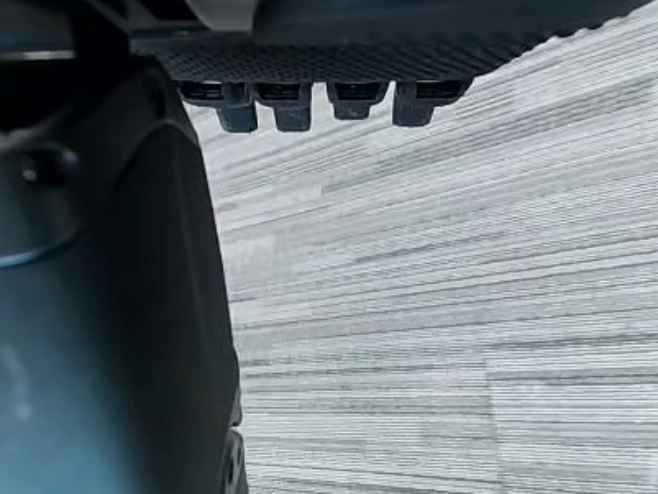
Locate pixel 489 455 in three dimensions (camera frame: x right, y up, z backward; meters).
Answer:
(0.183, -0.236, -0.564)

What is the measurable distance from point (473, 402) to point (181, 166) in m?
0.586

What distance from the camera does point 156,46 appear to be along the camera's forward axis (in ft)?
0.214

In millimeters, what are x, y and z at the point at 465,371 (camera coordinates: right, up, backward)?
(164, -149, -595)

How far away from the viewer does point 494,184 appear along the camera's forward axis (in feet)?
1.995

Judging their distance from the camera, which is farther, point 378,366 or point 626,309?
point 378,366

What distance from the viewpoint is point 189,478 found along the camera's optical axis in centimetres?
6.8

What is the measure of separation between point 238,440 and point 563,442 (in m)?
0.538

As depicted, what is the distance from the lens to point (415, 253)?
25.86 inches

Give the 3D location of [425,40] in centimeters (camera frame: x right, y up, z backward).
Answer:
(1.3, 2.8, -6.5)

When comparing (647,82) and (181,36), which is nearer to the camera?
(181,36)

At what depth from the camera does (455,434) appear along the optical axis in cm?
59.1

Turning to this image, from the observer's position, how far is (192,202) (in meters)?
0.066

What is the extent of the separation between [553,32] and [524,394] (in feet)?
1.835

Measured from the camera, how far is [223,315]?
78 millimetres

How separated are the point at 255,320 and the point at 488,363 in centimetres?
37.9

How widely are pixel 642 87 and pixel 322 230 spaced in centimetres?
44.4

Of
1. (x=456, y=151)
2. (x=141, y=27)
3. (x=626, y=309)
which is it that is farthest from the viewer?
(x=456, y=151)

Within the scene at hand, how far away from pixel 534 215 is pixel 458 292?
129 mm

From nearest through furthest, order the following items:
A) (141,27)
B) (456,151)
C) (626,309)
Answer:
(141,27) → (626,309) → (456,151)

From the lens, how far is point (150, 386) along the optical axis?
0.193 ft

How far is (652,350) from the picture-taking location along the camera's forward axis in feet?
1.605
